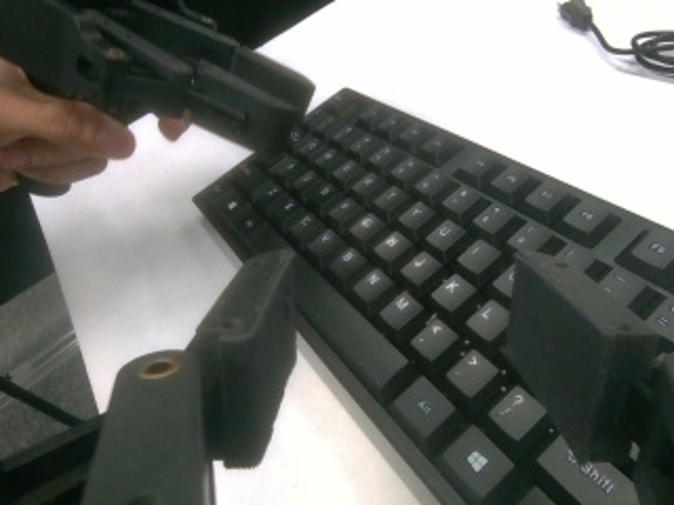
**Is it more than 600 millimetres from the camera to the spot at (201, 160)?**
no

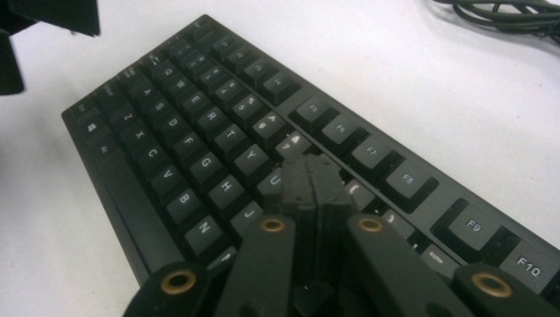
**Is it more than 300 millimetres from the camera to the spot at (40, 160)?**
no

